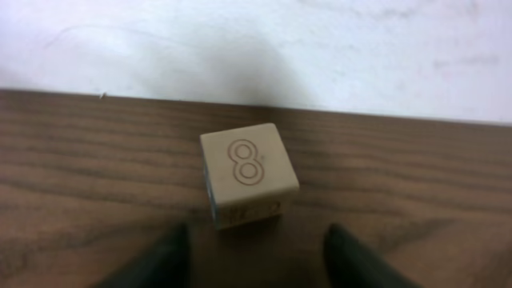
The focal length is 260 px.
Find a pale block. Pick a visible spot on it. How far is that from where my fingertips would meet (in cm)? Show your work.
Where the fingertips would meet: pixel (255, 236), depth ≈ 9.5 cm
Pale block: pixel (250, 174), depth ≈ 9.2 cm
Forward = object depth - fingertip depth = 9.2 - 9.5 = -0.3 cm
Right of the fingertips ≈ -0.2 cm
Down from the fingertips ≈ -2.3 cm
Total distance = √(forward² + right² + down²) = √((-0.3)² + (-0.2)² + (-2.3)²) = 2.3 cm
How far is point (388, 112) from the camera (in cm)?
16.0
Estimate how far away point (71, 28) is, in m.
0.112
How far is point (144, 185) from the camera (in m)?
0.119
